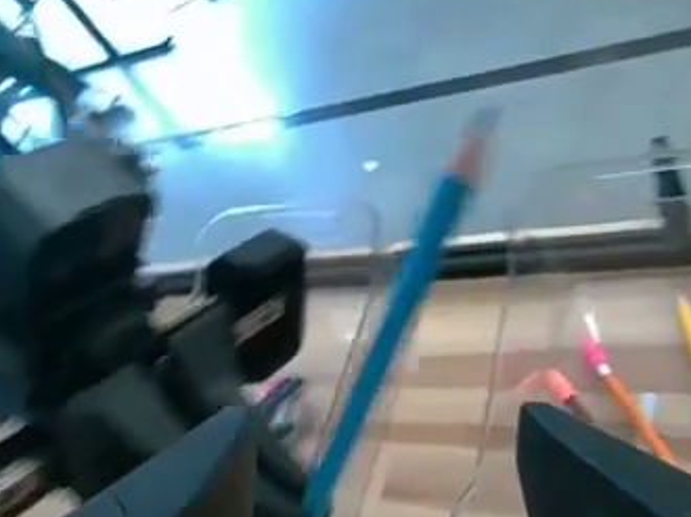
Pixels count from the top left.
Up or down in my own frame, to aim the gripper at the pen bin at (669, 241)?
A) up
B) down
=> B) down
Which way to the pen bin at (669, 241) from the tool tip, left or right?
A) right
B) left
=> A) right
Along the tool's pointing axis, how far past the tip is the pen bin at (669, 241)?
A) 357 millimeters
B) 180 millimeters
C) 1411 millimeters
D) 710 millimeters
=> A) 357 millimeters
